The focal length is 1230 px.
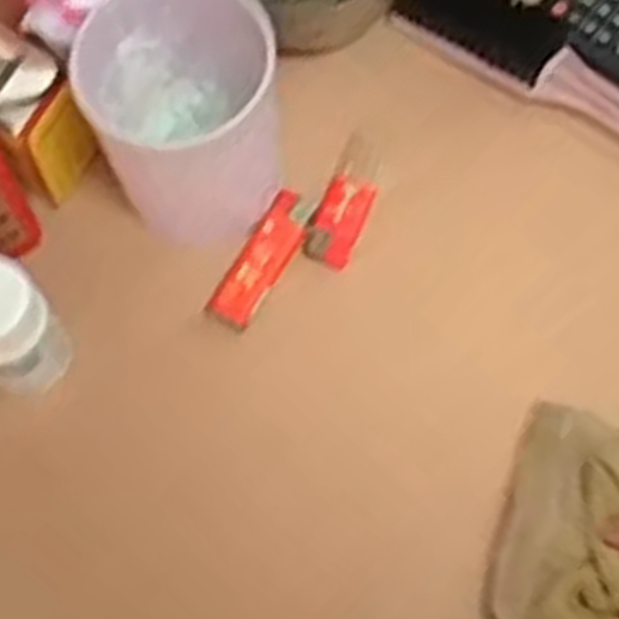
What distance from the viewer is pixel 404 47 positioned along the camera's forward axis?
0.678 metres

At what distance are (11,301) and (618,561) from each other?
11.84 inches

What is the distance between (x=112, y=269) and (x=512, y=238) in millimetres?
208

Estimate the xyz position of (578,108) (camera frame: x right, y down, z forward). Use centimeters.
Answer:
(14.3, -10.6, 65.2)

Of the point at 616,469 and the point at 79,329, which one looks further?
the point at 79,329

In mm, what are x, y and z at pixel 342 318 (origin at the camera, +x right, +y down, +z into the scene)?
(17, 5, 634)

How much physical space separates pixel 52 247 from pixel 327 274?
0.469 ft

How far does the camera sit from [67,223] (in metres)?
0.645

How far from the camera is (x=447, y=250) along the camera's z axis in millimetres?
640

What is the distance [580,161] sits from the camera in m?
0.645

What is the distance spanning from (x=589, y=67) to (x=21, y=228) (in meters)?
0.308

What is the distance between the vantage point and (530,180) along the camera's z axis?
645 millimetres

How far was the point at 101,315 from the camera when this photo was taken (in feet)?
2.099

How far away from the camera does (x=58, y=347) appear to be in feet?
1.957

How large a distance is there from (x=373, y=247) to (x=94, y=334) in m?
0.151

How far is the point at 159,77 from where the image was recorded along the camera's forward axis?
24.86 inches

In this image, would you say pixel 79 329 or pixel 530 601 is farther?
pixel 79 329

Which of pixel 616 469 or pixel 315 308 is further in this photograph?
pixel 315 308

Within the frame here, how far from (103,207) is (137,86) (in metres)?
0.067

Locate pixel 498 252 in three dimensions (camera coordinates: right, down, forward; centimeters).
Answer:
(9.8, -3.0, 63.5)

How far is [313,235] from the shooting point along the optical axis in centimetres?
63.1
